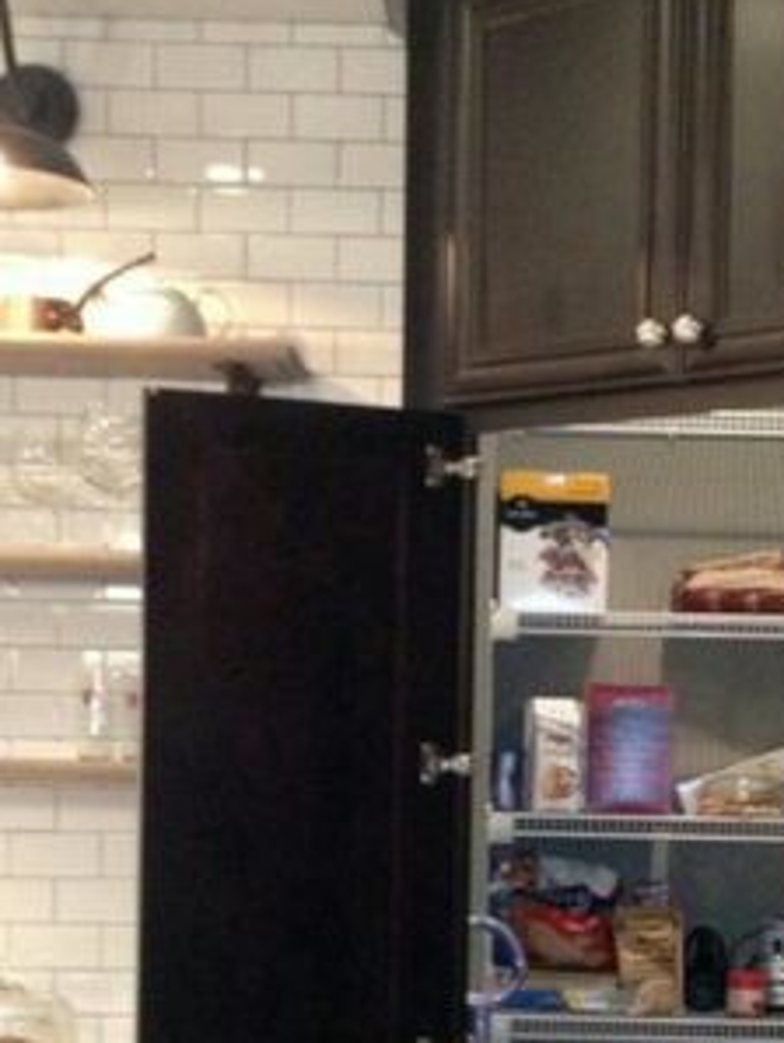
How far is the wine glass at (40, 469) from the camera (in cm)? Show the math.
Endpoints: (47, 422), (56, 517)
True size ≈ 15.1 cm
Apparent size = √((56 − 47)² + (517 − 422)²) = 95 px
Focal length ≈ 2200 px
Depth = focal length × true size ÷ apparent size = 2200 × 15.1 ÷ 95 = 349.7 cm
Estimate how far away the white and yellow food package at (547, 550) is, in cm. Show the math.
Endpoints: (553, 471), (553, 613)
True size ≈ 23.8 cm
Apparent size = 613 − 471 = 142 px
Depth = focal length × true size ÷ apparent size = 2200 × 23.8 ÷ 142 = 368.7 cm
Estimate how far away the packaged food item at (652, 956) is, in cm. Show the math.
Endpoints: (649, 898), (648, 1016)
True size ≈ 20.6 cm
Apparent size = √((649 − 648)² + (1016 − 898)²) = 118 px
Depth = focal length × true size ÷ apparent size = 2200 × 20.6 ÷ 118 = 384.1 cm
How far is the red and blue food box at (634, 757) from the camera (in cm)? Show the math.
Endpoints: (629, 684), (629, 815)
True size ≈ 22.3 cm
Apparent size = 815 − 684 = 131 px
Depth = focal length × true size ÷ apparent size = 2200 × 22.3 ÷ 131 = 374.5 cm
